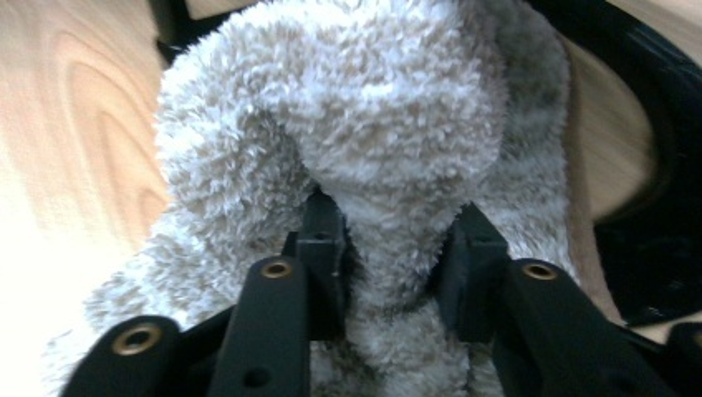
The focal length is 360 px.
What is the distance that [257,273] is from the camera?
6.9 centimetres

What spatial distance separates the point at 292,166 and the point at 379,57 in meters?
0.033

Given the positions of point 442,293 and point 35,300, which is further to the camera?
point 35,300

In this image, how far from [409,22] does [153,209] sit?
11.1cm

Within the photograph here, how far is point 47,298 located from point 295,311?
0.329 feet

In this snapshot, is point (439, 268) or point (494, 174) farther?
point (494, 174)

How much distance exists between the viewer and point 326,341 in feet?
0.267

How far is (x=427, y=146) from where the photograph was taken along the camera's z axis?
0.249 ft

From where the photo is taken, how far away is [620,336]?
53 millimetres

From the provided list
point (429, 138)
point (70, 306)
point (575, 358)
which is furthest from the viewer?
point (70, 306)

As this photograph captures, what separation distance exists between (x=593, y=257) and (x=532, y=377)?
0.094 metres

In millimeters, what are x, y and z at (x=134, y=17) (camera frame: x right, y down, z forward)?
(-118, -100, 196)

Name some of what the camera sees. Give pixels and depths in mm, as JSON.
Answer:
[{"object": "fluffy cloth", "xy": [373, 124], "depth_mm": 74}]

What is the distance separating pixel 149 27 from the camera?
19.2cm

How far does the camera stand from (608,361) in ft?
0.160

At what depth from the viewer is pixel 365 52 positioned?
0.075 m

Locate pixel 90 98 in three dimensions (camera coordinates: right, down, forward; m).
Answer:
(-0.116, -0.045, 0.159)

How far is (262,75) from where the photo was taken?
0.264ft
